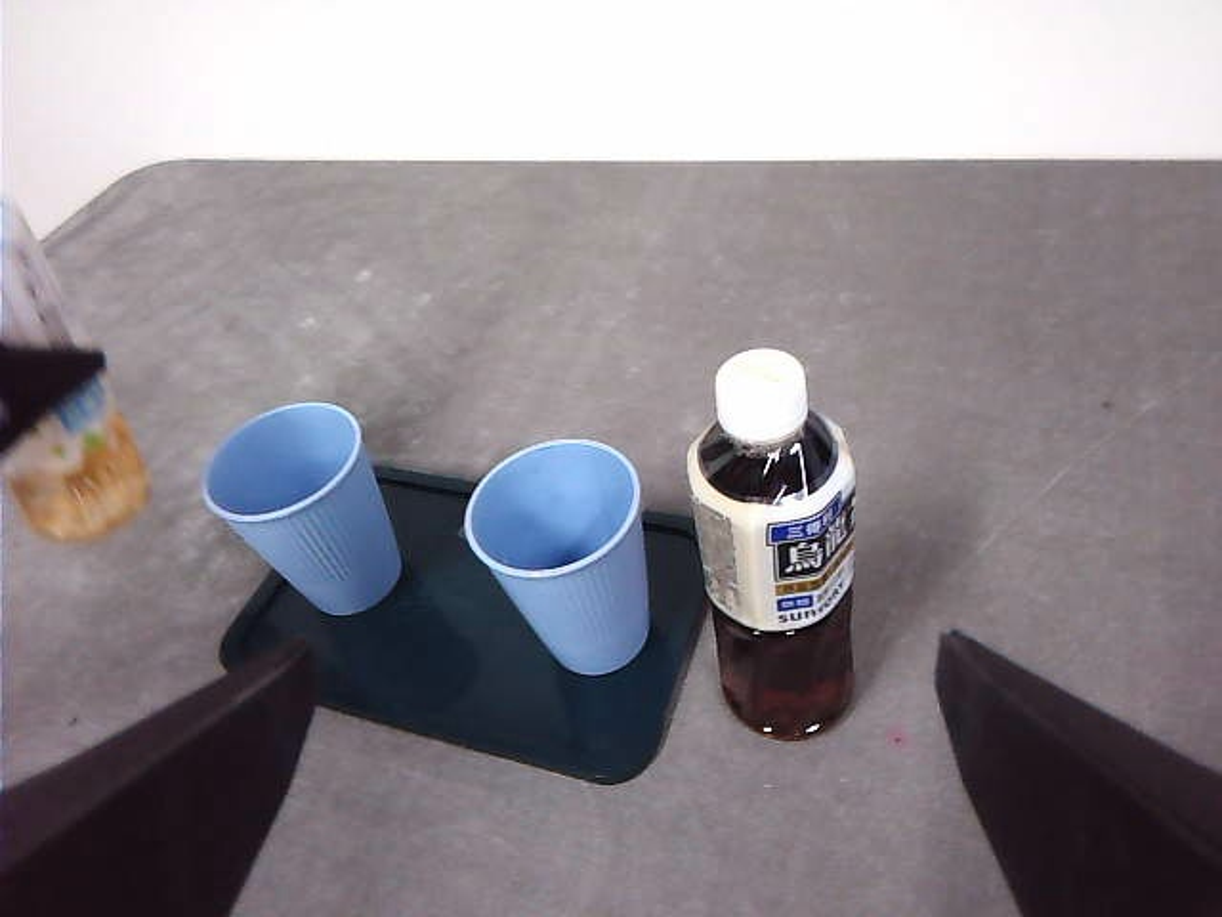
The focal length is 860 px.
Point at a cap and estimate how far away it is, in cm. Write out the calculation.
Pixel: (760, 383)
Edge pixels: (760, 348), (760, 442)
Size in pixels = 442 - 348 = 94 px
True size: about 3.3 cm
Distance from the camera = focal length * true size / size in pixels = 860 * 3.3 / 94 = 30.2 cm
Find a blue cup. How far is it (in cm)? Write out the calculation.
Pixel: (291, 482)
Edge pixels: (243, 426), (400, 572)
Size in pixels = sqrt((400 - 243)^2 + (572 - 426)^2) = 214 px
True size: about 12.0 cm
Distance from the camera = focal length * true size / size in pixels = 860 * 12.0 / 214 = 48.2 cm
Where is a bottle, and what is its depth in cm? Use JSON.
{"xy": [770, 469], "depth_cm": 29.8}
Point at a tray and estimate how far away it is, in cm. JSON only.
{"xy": [443, 660], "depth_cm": 47.4}
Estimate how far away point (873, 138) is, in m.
0.747
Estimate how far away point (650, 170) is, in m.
0.806
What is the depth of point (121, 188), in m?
0.973
